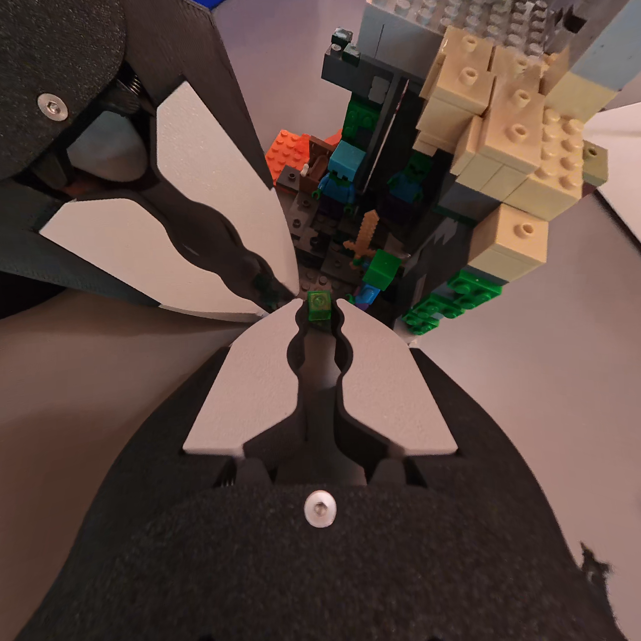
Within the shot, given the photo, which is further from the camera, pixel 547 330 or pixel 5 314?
pixel 547 330

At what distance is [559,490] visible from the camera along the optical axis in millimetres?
146

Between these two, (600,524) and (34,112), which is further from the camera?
(600,524)

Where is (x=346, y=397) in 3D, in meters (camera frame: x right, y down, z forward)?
(0.007, 0.022, 0.076)

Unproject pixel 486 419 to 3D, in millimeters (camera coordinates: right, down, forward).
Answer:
(44, 26, 70)

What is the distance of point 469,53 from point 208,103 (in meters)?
0.084

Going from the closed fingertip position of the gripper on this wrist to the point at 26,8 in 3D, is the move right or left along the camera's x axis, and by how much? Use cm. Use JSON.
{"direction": "left", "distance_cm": 6.7}

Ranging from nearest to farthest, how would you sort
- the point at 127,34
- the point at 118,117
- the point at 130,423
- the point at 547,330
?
the point at 127,34 < the point at 118,117 < the point at 130,423 < the point at 547,330

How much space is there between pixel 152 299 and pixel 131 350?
4.9 cm

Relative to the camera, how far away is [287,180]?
17.5 centimetres

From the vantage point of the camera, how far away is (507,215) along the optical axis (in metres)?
0.083

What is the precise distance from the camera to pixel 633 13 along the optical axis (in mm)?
62

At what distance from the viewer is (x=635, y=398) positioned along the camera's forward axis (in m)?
0.170

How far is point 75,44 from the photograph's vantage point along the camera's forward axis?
0.067m

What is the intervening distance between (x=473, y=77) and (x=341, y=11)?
10.96 inches

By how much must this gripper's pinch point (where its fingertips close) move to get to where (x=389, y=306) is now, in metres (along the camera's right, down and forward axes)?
(0.040, 0.001, 0.013)

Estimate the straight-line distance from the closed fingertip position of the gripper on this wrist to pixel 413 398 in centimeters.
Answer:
7.9

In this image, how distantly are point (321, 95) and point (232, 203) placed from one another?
17.6 cm

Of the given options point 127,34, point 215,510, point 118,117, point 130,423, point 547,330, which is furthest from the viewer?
point 547,330

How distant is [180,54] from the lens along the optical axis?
7.9 cm

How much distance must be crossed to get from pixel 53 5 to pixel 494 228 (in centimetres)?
12.6

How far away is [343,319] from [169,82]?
95 mm

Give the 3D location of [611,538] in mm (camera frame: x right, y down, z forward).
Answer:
(154, 115, 142)

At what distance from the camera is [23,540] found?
0.359ft

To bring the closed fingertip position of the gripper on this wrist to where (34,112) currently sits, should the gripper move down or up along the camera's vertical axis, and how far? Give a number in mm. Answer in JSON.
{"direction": "up", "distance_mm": 45}

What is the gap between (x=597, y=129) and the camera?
0.245m

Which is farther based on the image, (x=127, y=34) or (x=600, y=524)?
(x=600, y=524)
